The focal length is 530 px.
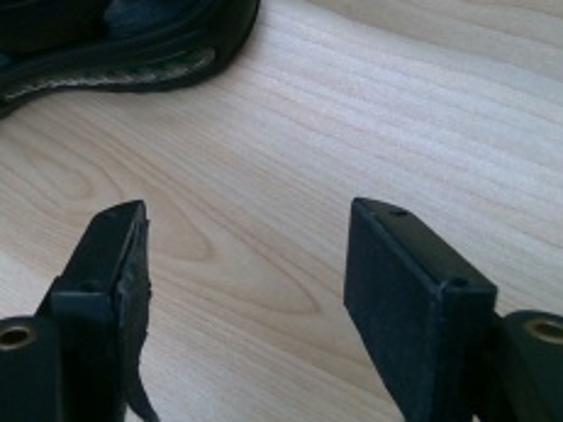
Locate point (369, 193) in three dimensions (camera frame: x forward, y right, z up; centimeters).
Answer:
(18.5, 2.9, 0.6)

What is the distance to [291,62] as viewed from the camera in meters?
0.195

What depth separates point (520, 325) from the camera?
2.93 inches

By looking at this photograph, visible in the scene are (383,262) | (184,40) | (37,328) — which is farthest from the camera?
(184,40)

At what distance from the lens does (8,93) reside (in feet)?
0.584

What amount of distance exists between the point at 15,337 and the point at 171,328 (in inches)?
4.42

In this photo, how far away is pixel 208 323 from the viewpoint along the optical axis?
0.176 metres

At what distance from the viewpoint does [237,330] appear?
17.6cm

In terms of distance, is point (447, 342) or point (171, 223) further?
point (171, 223)

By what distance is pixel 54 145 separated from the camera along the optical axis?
190mm

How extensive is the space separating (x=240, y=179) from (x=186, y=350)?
6.1 cm

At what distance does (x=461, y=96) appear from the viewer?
0.629ft

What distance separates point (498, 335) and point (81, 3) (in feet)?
0.425

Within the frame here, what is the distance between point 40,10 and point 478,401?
13.7 cm

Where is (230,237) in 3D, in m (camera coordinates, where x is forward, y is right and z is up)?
(0.182, -0.018, -0.009)

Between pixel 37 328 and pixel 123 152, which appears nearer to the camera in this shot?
pixel 37 328

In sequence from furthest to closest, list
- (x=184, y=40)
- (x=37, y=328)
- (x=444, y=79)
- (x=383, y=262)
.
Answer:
(x=444, y=79) > (x=184, y=40) > (x=383, y=262) > (x=37, y=328)

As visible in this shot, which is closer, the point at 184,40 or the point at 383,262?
the point at 383,262

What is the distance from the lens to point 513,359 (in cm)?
7.0

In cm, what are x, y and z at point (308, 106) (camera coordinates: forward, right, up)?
(19.2, 0.9, 3.7)

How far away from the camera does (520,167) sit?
0.610 feet

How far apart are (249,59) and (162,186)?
0.057 meters

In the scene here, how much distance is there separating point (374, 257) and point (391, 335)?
0.044 feet
